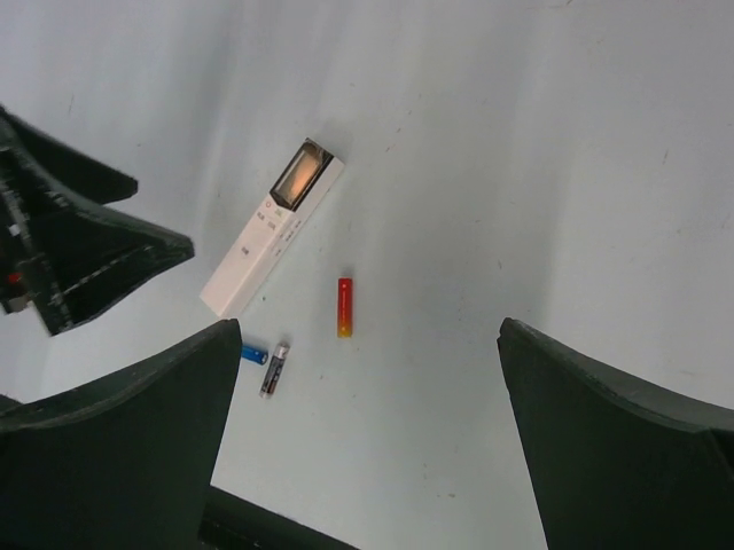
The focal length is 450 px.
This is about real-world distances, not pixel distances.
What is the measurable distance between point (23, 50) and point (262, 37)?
13.40 inches

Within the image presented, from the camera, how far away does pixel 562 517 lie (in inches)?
3.96

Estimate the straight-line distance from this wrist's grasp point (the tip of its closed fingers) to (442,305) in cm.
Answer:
16.4

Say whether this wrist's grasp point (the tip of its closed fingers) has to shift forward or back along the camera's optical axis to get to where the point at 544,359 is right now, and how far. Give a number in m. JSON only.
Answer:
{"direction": "back", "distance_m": 0.039}

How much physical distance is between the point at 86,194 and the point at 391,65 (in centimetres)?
23.5

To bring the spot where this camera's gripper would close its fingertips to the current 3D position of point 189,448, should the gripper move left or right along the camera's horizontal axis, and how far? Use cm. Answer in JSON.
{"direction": "left", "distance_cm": 4.3}

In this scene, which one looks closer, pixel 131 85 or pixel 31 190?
pixel 31 190

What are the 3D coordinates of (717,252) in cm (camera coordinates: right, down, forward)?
(19.6, -1.4, 25.1)

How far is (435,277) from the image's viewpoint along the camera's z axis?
310 millimetres

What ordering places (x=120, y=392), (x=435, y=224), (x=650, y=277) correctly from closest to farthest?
(x=120, y=392)
(x=650, y=277)
(x=435, y=224)

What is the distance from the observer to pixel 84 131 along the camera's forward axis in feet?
1.53

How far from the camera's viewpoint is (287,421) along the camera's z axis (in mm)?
339

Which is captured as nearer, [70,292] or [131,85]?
[70,292]

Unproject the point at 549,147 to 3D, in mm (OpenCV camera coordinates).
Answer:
(117, -86, 293)

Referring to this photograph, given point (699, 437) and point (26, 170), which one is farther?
point (26, 170)

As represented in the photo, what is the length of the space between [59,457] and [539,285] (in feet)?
0.88

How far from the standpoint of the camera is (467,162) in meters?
0.31

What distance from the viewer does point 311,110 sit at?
366 mm

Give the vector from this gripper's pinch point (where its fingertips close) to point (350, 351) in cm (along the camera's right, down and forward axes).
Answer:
(-1.5, 3.7, 17.7)

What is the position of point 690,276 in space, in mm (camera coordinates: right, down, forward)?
(183, -1, 254)

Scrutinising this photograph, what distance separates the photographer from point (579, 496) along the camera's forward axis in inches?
3.62

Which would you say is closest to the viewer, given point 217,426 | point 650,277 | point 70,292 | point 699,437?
point 699,437

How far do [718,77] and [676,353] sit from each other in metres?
0.17

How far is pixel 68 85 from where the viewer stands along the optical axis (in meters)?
0.48

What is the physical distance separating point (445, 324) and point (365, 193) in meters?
0.12

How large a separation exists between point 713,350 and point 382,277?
20.3cm

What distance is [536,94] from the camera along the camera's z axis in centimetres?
30.0
